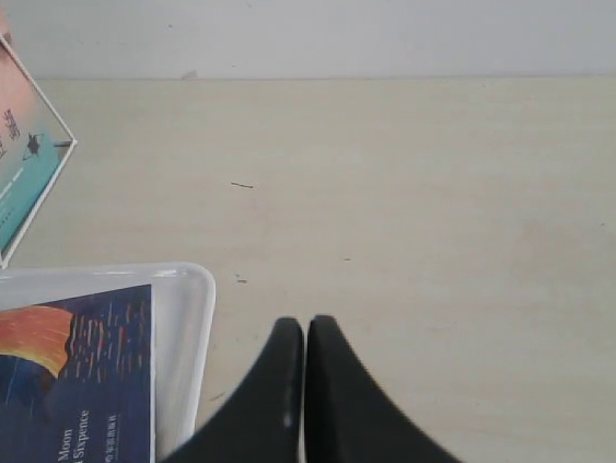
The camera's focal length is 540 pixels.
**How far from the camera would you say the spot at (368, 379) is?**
9.1 cm.

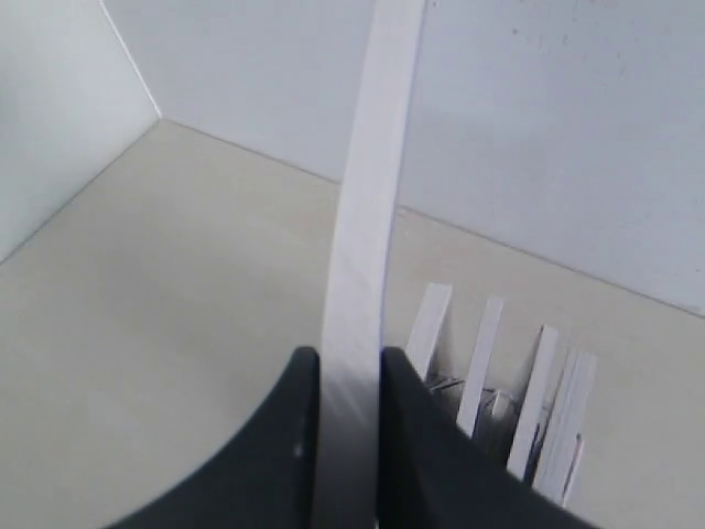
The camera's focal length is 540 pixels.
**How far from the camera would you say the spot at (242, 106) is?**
75.5 cm.

